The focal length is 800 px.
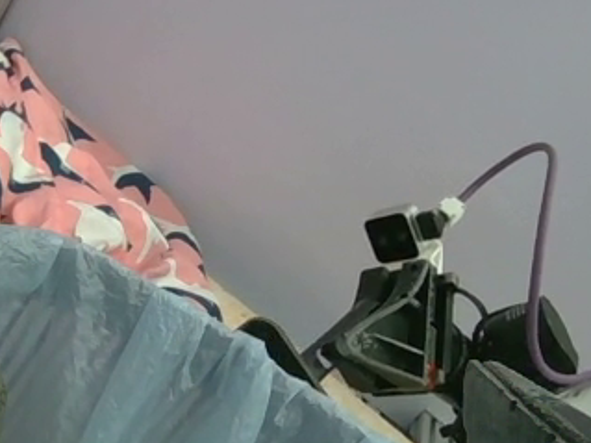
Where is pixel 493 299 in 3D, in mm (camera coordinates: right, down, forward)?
(231, 93, 961)

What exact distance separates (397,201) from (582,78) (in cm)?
23.2

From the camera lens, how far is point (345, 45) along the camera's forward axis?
904 mm

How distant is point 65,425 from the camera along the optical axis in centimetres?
24.7

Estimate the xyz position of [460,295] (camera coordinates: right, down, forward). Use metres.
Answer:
(0.138, 0.064, 0.688)

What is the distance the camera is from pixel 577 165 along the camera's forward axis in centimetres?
89.2

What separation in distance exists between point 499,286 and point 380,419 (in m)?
0.209

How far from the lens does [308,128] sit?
94.2 centimetres

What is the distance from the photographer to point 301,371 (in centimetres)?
51.9

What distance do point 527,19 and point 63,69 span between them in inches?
21.16

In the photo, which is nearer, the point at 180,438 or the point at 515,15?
the point at 180,438

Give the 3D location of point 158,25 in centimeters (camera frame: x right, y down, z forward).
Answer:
(-16.2, -22.8, 94.1)

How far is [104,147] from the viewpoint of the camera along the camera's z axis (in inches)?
37.91

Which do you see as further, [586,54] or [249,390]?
[586,54]

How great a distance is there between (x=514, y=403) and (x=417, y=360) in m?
0.479

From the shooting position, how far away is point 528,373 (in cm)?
64.1

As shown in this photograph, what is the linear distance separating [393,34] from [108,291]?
700 mm

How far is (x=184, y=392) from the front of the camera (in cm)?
25.4

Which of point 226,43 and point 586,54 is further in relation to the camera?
point 226,43

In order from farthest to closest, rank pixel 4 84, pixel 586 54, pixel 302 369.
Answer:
pixel 586 54 → pixel 4 84 → pixel 302 369

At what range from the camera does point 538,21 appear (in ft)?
2.806

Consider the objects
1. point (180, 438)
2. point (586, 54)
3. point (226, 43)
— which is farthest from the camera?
point (226, 43)

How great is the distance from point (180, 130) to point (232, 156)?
0.071 meters
